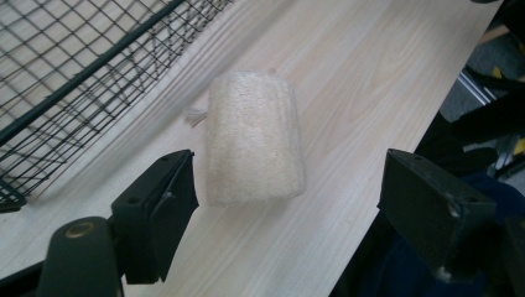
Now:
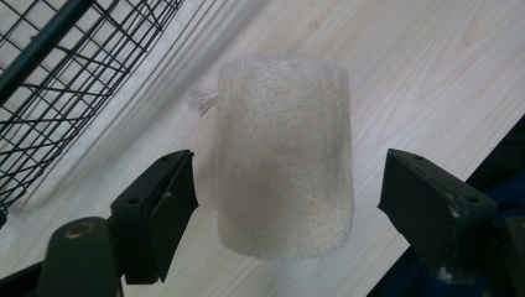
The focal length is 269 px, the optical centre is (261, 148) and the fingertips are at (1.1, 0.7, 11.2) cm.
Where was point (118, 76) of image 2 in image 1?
[135, 93]
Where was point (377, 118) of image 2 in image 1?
[321, 133]
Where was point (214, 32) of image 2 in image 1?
[204, 72]
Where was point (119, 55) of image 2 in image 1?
[136, 81]
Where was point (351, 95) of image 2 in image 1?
[300, 117]
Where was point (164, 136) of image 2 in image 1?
[162, 143]
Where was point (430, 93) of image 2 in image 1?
[356, 117]
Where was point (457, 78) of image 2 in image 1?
[373, 108]
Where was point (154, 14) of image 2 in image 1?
[162, 58]
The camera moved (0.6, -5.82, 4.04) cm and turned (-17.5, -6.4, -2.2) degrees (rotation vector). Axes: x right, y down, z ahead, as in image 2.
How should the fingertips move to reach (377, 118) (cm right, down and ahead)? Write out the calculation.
In image 1: (321, 133)
Lens distortion: small
Without the rotation = (321, 133) rotated by (17.5, 6.4, 2.2) degrees = (361, 48)
Shift in y = 48 − 118 = -70 px
Pixels from centre = 48 − 148 = -100 px
Depth = (focal length × move down − pixels from centre × move ahead) / shift = (269 × (-5.82) − (-100) × 4.04) / (-70) = (-1565.58 − (-404)) / (-70) = -1161.58 / (-70) = 16.6 cm
Right of the camera = (x − centre x) × depth / focal length = (377 − 261) × 16.6 / 269 = 7.2 cm
Down from the camera = (y − centre y) × depth / focal length = (118 − 148) × 16.6 / 269 = -1.9 cm
From the fingertips = (right, down, depth) − fingertips = (7.2, -1.9, 16.6) − (1.1, 0.7, 11.2) = (6.1, -2.6, 5.4) cm
If I closed now, would that point be between the fingertips? no
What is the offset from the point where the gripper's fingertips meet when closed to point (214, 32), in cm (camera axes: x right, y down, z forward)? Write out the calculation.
In image 1: (204, 72)
Lens distortion: small
Without the rotation = (204, 72) rotated by (17.5, 6.4, 2.2) degrees = (234, -28)
Shift in y = -28 − 32 = -60 px
Pixels from centre = -28 − 148 = -176 px
Depth = (focal length × move down − pixels from centre × move ahead) / shift = (269 × (-5.82) − (-176) × 4.04) / (-60) = (-1565.58 − (-711.04)) / (-60) = -854.54 / (-60) = 14.2 cm
Right of the camera = (x − centre x) × depth / focal length = (214 − 261) × 14.2 / 269 = -2.5 cm
Down from the camera = (y − centre y) × depth / focal length = (32 − 148) × 14.2 / 269 = -6.1 cm
From the fingertips = (right, down, depth) − fingertips = (-2.5, -6.1, 14.2) − (1.1, 0.7, 11.2) = (-3.6, -6.8, 3.0) cm
If I closed now, would that point be between the fingertips? no
